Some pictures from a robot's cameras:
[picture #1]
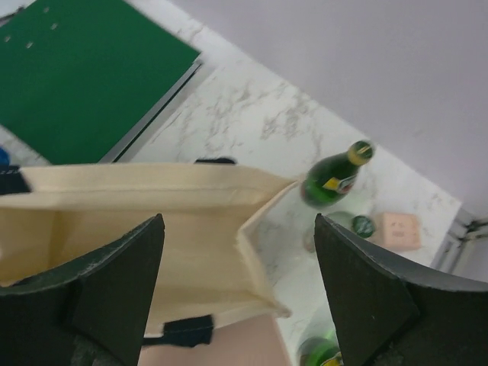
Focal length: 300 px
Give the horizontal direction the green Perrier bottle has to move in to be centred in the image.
left

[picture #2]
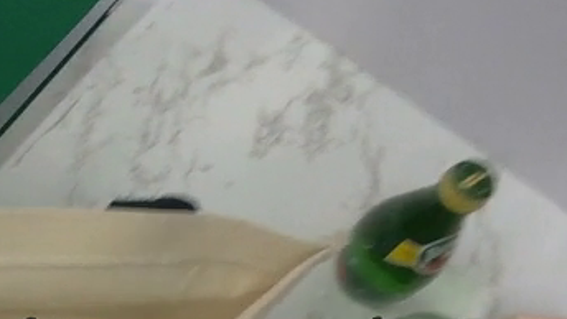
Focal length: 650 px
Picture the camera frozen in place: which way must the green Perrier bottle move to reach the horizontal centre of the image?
left

